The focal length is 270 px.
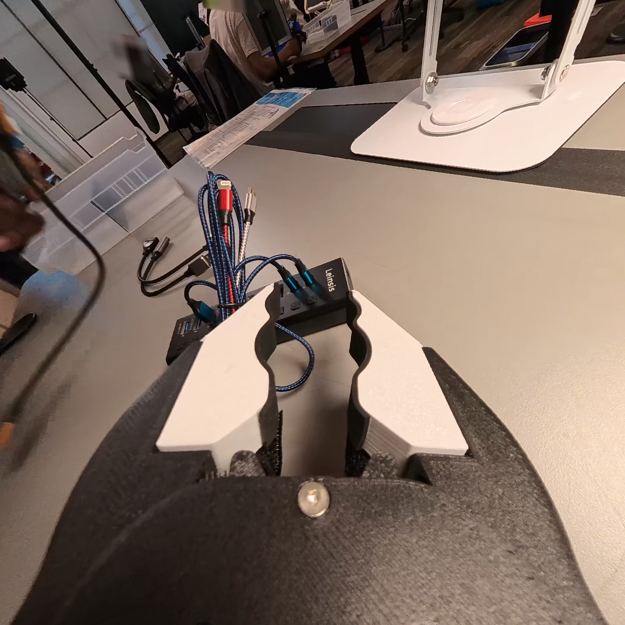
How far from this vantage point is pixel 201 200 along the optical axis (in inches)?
6.72

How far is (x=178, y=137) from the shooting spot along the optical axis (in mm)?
4557

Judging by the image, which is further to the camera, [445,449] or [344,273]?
[344,273]

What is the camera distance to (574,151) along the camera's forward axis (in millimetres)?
212

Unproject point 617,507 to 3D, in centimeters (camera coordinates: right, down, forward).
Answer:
(12.0, 7.7, 10.5)

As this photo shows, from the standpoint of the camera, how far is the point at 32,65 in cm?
457.4

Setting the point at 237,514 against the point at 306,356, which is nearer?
the point at 237,514

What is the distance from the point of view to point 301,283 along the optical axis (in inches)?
8.18

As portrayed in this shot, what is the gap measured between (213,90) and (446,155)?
224.8cm

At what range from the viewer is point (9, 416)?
320 mm

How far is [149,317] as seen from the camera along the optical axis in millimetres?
323

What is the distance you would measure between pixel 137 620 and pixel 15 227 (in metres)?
0.336

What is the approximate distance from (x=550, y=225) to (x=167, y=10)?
639.8cm

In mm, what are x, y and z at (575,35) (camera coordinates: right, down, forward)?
(214, -226, 219)

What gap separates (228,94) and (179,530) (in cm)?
237.9

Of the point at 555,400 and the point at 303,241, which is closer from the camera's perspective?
the point at 555,400

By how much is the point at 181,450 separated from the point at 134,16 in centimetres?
799.5

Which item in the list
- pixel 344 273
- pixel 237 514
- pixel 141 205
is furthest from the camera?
pixel 141 205

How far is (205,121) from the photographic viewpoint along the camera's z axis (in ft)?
11.547

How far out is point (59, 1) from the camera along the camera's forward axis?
4.432 m

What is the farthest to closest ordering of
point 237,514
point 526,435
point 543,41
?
1. point 543,41
2. point 526,435
3. point 237,514

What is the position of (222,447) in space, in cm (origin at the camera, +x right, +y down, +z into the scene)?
(-2.1, 3.2, 6.3)

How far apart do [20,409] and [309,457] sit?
38.0 cm
